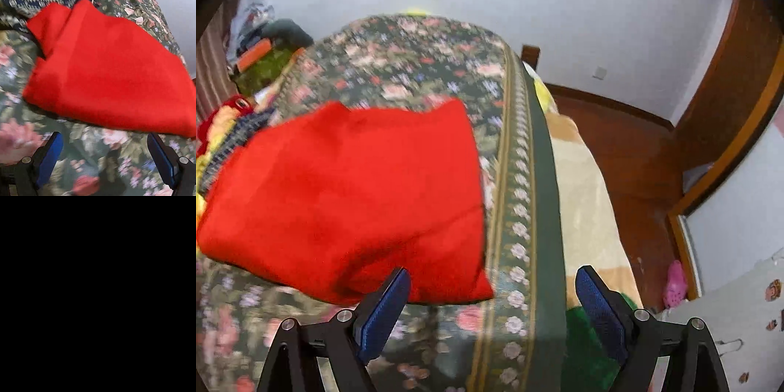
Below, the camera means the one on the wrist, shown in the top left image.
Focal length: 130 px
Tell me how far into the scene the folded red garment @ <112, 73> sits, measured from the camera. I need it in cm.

Somewhere near 15.5 cm.

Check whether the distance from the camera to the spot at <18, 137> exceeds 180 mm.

No.

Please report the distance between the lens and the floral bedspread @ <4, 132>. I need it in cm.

10.2 cm, roughly.

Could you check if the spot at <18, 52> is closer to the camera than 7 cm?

No.

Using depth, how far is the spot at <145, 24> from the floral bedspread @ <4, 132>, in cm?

The distance is about 34.7 cm.

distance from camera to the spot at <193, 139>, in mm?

236 mm or so.

